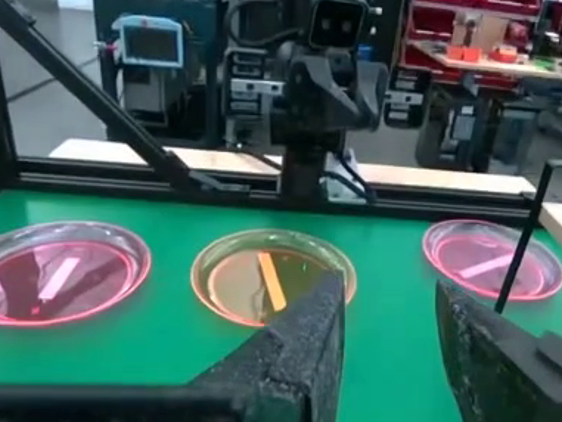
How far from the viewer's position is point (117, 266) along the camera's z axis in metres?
0.467

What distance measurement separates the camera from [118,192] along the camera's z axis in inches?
23.39

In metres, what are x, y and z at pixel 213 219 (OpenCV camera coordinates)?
(-0.077, 0.009, 0.567)

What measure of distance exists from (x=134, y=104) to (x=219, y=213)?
239.6 cm

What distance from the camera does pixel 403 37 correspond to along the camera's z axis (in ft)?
12.435

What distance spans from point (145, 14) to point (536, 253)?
2.380 meters

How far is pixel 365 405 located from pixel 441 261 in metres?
0.217

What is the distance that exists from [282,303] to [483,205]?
0.344 m

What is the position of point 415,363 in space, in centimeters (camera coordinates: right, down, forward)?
(10.9, 12.4, 37.9)

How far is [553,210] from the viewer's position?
32.0 centimetres

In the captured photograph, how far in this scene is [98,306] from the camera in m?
0.418

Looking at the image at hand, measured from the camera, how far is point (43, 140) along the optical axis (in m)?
2.822

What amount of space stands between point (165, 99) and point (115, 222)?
7.664 feet

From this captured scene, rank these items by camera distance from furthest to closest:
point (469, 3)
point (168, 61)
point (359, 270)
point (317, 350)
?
point (469, 3)
point (168, 61)
point (359, 270)
point (317, 350)

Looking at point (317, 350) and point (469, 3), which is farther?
point (469, 3)

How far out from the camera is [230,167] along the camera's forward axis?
0.673 meters

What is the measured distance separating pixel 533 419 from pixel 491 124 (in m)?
2.894

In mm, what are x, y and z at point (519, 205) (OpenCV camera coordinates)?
(332, -7, 628)

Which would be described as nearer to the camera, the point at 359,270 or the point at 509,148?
the point at 359,270

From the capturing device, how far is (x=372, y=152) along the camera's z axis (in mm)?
3024

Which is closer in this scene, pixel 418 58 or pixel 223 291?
pixel 223 291

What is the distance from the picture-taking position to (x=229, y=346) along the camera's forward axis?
1.275 ft

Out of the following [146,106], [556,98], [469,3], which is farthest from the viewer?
[469,3]
